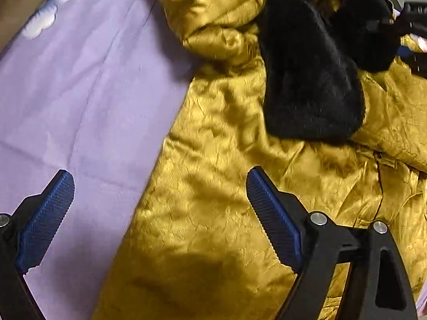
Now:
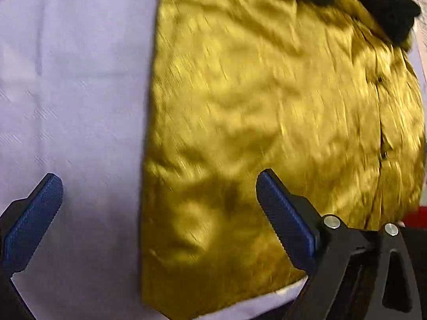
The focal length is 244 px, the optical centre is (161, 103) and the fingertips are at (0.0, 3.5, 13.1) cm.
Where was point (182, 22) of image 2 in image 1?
[171, 164]
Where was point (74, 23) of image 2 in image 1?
[102, 136]
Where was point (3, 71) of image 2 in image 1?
[44, 154]
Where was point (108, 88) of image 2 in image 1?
[112, 194]
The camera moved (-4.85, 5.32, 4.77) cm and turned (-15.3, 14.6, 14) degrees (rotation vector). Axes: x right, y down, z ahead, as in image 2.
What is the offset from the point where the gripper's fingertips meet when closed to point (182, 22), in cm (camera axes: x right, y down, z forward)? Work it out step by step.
Same point in image 1: (171, 164)
Lens distortion: small
With the camera's turn undone = (171, 164) rotated by (15.3, -14.6, -14) degrees = (115, 102)
Parallax in y = 102 - 22 = 80 px
Pixels from centre = 102 - 103 = -1 px
Depth = (focal length * move down - pixels from centre * move ahead) / parallax = (244 * 5.32 - (-1) * 4.77) / 80 = (1298.08 - (-4.77)) / 80 = 1302.85 / 80 = 16.3 cm
Right of the camera ≈ 1.4 cm
Down from the camera ≈ -5.6 cm
Offset = (right, down, depth) - fingertips = (1.4, -5.6, 16.3) - (0.0, 3.5, 13.1) = (1.4, -9.1, 3.2) cm
Would closing now pinch that exact spot? no
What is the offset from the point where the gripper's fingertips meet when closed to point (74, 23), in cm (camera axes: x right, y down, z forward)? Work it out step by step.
Same point in image 1: (102, 136)
Lens distortion: too large to triangulate
Depth ≈ 16.9 cm
Right of the camera ≈ -6.5 cm
Down from the camera ≈ -6.0 cm
Offset = (right, down, depth) - fingertips = (-6.5, -6.0, 16.9) - (0.0, 3.5, 13.1) = (-6.5, -9.5, 3.8) cm
Would closing now pinch that exact spot? no
